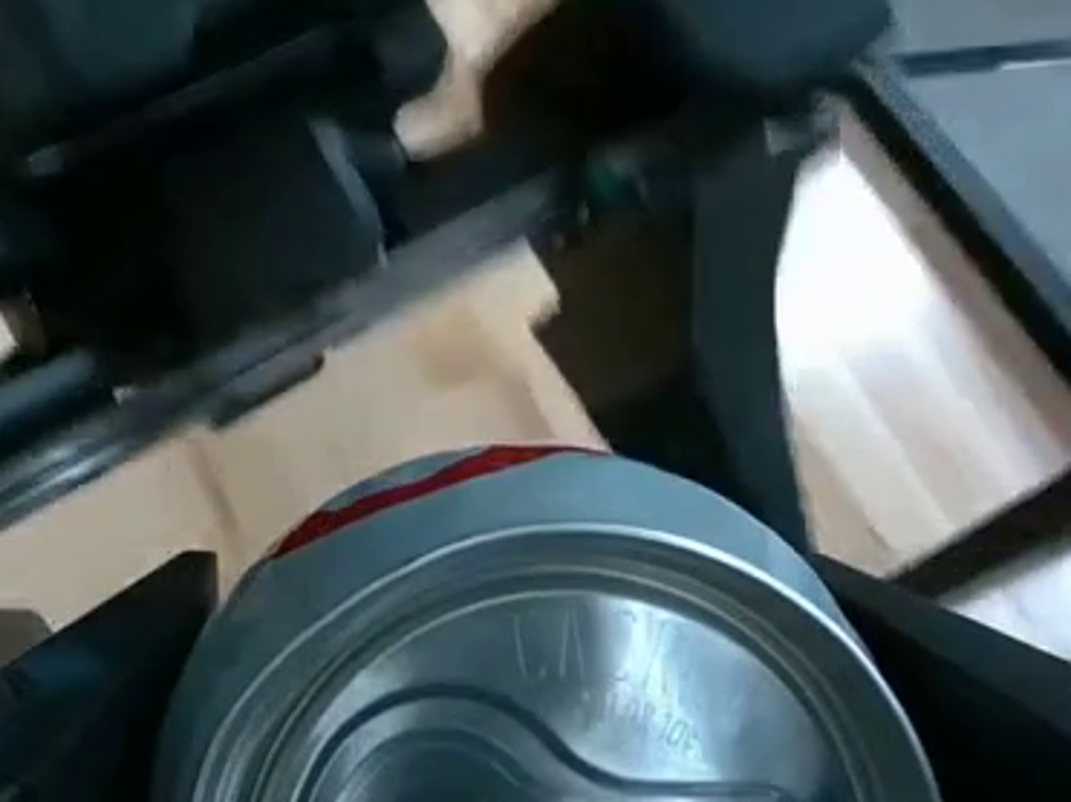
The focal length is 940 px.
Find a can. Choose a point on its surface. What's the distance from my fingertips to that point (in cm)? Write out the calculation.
Where the fingertips would meet: pixel (533, 603), depth ≈ 10.9 cm
Can: pixel (541, 751), depth ≈ 6.9 cm
Ahead = object depth − fingertip depth = 6.9 − 10.9 = -4.0 cm
Right of the fingertips ≈ -0.3 cm
Down from the fingertips ≈ 0.4 cm
Straight-line distance = √(ahead² + right² + down²) = √((-4.0)² + (-0.3)² + 0.4²) = 4.0 cm
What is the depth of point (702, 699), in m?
0.070
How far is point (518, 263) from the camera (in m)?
0.373
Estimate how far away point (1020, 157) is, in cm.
188.3
